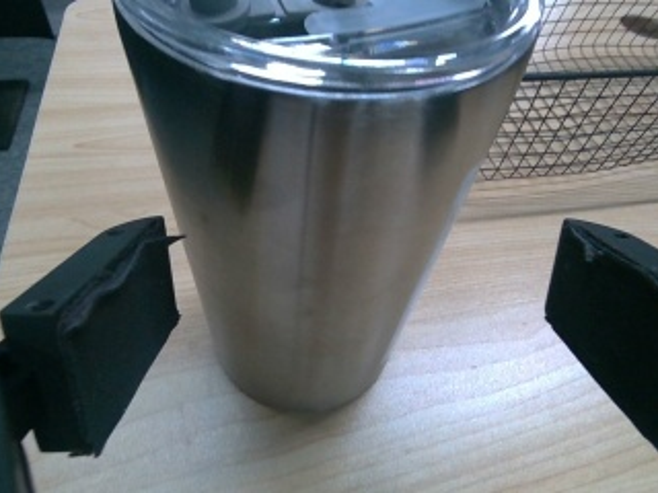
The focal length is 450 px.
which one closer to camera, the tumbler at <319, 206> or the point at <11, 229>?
the tumbler at <319, 206>
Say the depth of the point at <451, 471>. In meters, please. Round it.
roughly 0.19 m
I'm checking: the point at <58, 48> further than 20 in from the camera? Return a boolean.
false
